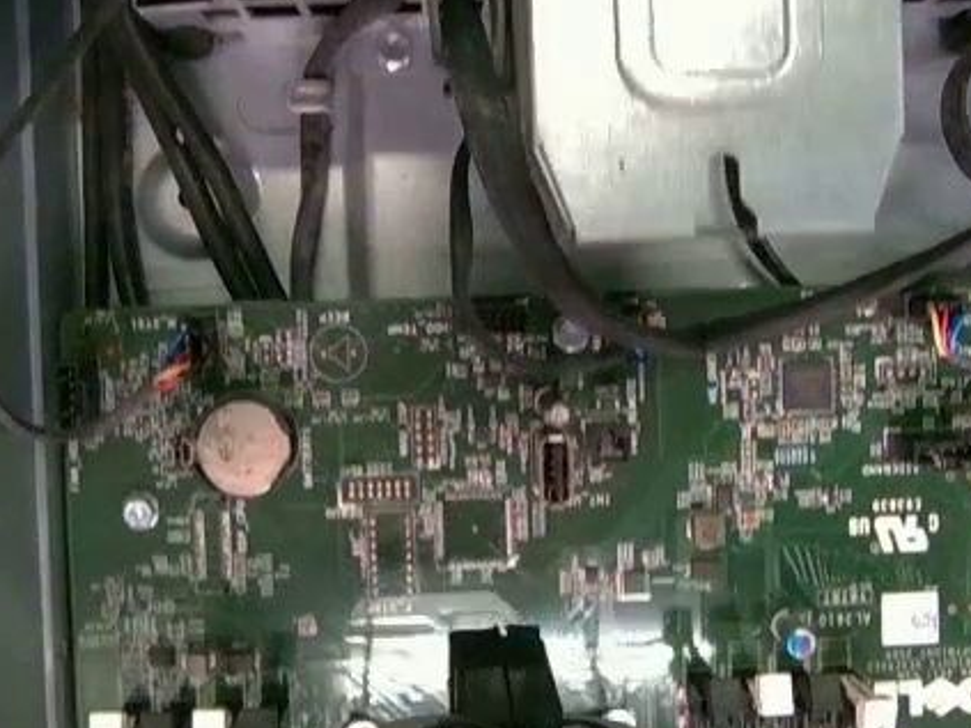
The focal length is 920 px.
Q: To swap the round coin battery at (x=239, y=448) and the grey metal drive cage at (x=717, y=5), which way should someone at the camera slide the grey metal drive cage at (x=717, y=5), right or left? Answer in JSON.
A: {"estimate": "left"}
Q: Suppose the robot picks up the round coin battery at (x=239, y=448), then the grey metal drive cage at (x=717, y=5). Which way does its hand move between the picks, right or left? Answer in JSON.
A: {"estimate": "right"}
